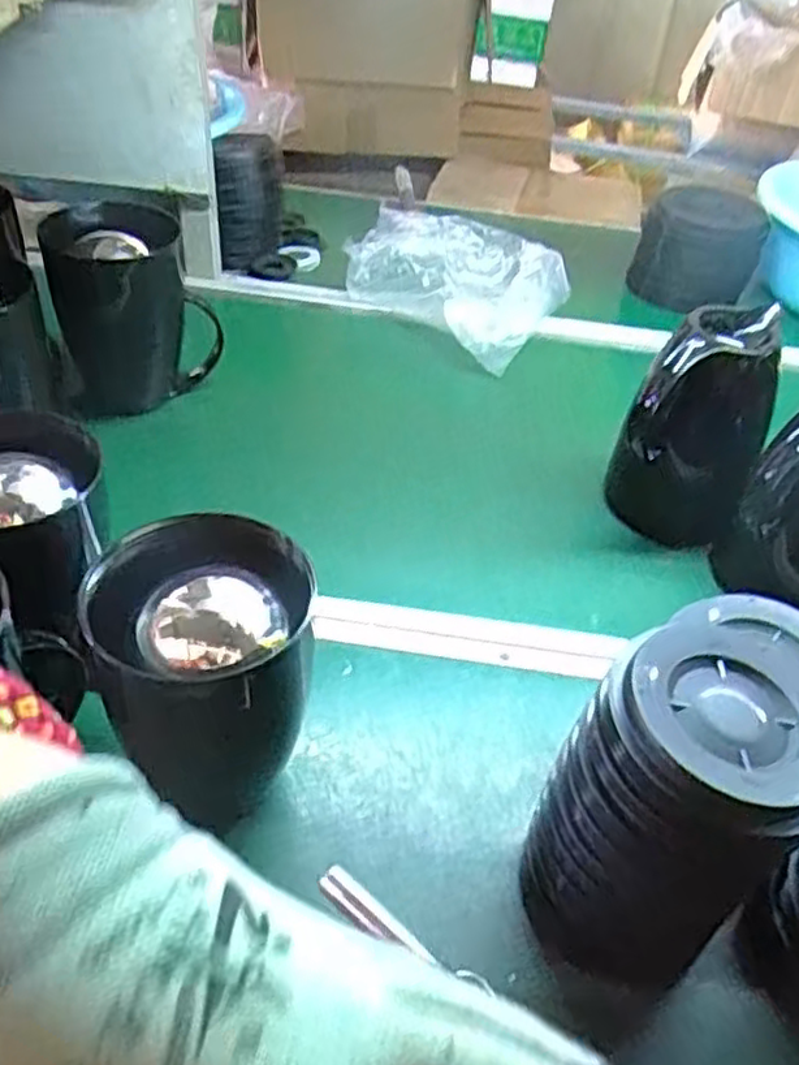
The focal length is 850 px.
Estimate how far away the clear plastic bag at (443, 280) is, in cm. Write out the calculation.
Opposite edges: (379, 207), (562, 306)
True size ≈ 26.1 cm
Apparent size = √((562 - 379)² + (306 - 207)²) = 208 px
Distance = focal length × true size / apparent size = 850 × 26.1 / 208 = 106.7 cm
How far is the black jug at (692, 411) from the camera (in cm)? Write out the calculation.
Opposite edges: (774, 303), (668, 548)
True size ≈ 24.4 cm
Apparent size = √((774 - 668)² + (548 - 303)²) = 267 px
Distance = focal length × true size / apparent size = 850 × 24.4 / 267 = 77.7 cm
